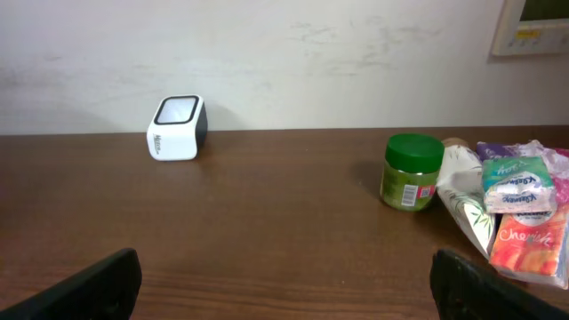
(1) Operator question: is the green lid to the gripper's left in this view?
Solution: No.
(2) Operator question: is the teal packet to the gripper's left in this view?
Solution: No.
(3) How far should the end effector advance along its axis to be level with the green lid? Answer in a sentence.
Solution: Along the gripper's pointing direction, the green lid lies ahead of the fingertips by 23.9 cm.
